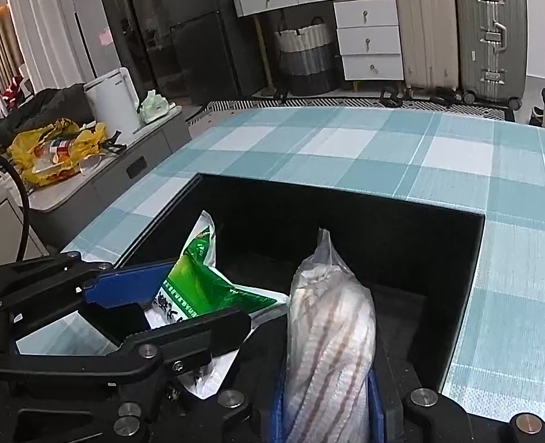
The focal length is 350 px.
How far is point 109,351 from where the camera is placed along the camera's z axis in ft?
0.773

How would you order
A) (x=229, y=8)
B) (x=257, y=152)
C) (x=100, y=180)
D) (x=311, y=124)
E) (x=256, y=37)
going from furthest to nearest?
(x=256, y=37)
(x=229, y=8)
(x=100, y=180)
(x=311, y=124)
(x=257, y=152)

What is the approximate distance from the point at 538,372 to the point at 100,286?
0.788ft

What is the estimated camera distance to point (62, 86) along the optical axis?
2.849 m

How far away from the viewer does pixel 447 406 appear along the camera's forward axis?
0.212 ft

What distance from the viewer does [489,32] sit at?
122.3 cm

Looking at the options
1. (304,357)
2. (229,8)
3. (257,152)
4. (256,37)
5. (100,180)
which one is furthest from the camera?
(256,37)

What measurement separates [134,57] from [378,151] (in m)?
3.018

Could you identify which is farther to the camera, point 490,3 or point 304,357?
point 490,3

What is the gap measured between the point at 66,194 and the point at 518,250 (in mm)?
966

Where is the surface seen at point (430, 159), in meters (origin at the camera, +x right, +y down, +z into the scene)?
(0.165, -0.068, 0.338)

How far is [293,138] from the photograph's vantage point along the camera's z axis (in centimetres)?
45.3

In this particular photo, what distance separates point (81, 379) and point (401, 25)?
1.884m

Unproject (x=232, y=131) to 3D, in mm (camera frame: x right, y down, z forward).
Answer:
(-64, -140, 530)

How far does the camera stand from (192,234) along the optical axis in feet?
0.600

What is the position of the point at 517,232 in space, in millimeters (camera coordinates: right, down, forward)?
(193, 6, 226)

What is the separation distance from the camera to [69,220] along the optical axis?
0.821 metres

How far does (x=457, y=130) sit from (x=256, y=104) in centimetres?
189.9

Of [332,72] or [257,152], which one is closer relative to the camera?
[257,152]

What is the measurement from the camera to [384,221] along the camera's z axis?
7.20 inches

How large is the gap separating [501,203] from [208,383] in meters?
0.274

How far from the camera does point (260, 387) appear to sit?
8.2 centimetres

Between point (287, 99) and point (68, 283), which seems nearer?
point (68, 283)
